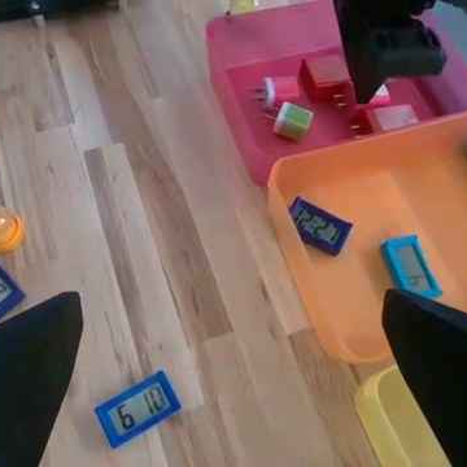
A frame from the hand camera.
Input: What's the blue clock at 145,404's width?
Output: 3.4 cm.
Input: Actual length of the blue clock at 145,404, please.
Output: 6.1 cm.
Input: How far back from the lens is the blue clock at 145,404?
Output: 34.2 cm.
